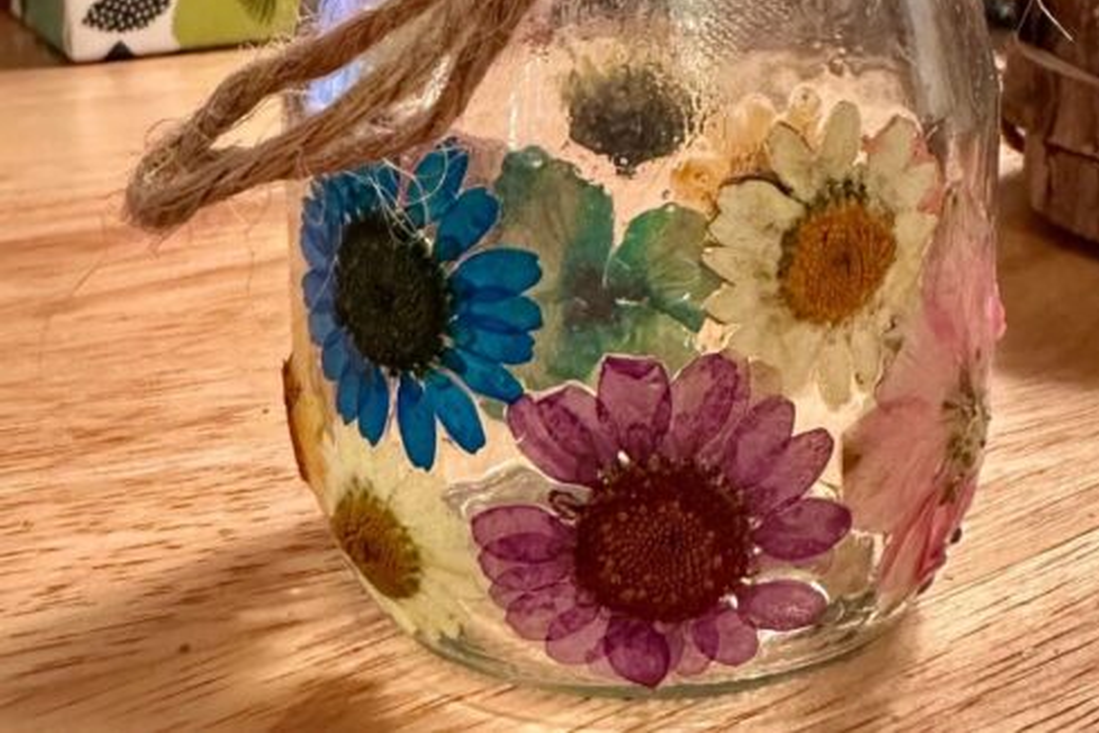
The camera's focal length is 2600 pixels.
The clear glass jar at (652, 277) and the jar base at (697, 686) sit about 3.9 centimetres from each other.
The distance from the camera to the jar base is 24.0 centimetres.
